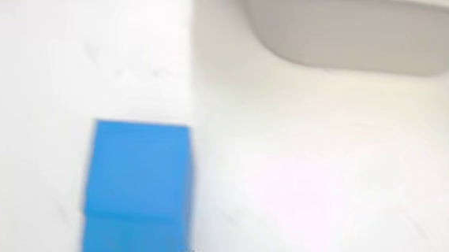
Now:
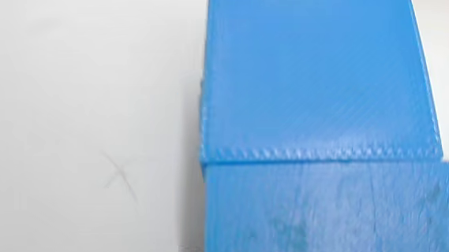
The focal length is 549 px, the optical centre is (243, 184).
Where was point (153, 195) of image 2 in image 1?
[72, 224]
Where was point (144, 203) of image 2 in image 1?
[67, 227]
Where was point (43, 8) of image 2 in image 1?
[30, 110]
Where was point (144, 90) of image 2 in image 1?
[76, 169]
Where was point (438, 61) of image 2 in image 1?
[238, 166]
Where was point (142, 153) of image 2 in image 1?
[70, 203]
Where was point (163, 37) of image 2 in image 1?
[89, 140]
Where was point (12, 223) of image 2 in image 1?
[4, 228]
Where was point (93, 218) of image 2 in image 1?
[43, 231]
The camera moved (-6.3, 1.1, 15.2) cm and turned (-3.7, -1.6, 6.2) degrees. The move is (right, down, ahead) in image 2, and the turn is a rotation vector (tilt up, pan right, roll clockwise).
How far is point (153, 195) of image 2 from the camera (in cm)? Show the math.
Match in image 1: (72, 224)
Lens distortion: too large to triangulate
Estimated depth ≈ 15.3 cm
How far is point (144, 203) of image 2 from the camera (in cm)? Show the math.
Match in image 1: (67, 227)
Lens distortion: too large to triangulate
Estimated depth ≈ 15.2 cm
